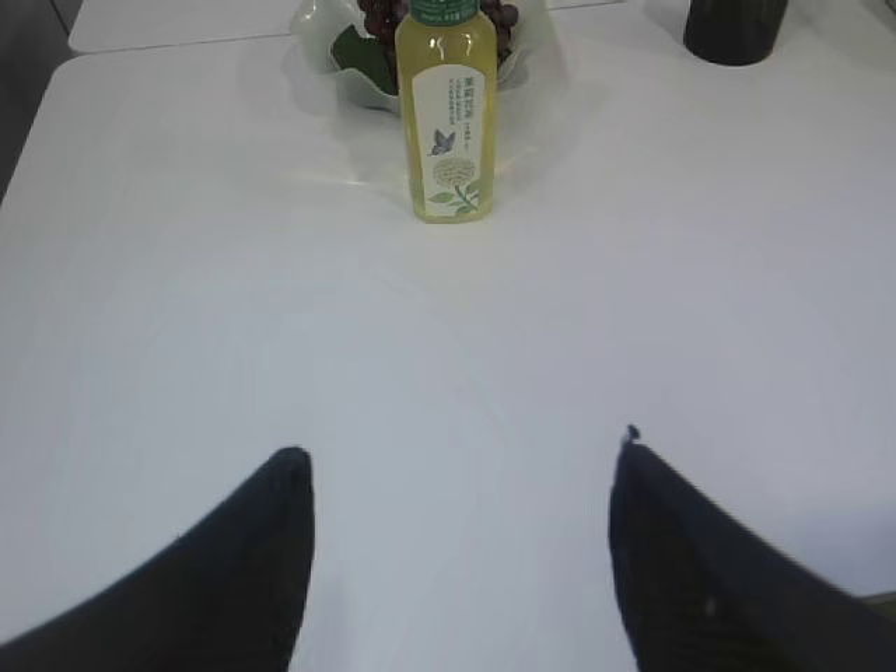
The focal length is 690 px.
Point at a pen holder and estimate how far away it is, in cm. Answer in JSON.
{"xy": [728, 28], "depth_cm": 59.8}
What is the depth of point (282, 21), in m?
0.69
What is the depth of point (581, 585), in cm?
33.8
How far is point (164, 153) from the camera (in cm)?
56.2
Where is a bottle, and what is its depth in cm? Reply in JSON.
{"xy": [448, 114], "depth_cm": 42.9}
